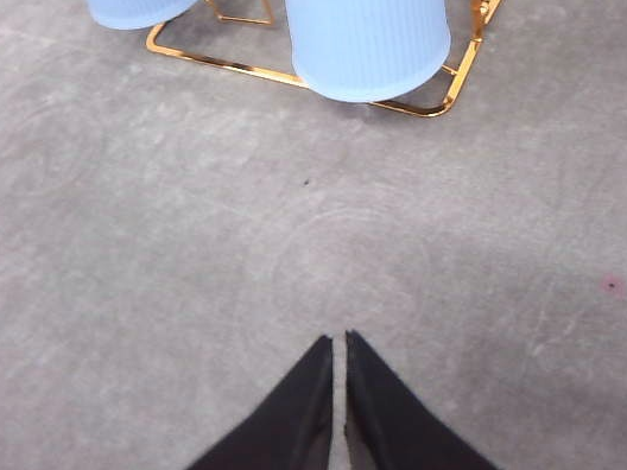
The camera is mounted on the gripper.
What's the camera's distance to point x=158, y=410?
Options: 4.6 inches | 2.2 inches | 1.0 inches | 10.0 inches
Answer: 10.0 inches
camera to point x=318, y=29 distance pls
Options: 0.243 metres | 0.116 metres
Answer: 0.243 metres
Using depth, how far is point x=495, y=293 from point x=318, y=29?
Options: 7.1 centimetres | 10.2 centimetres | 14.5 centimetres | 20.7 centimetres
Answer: 14.5 centimetres
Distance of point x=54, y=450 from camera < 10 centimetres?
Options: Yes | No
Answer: No
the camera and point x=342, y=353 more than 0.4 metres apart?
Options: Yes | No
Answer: No
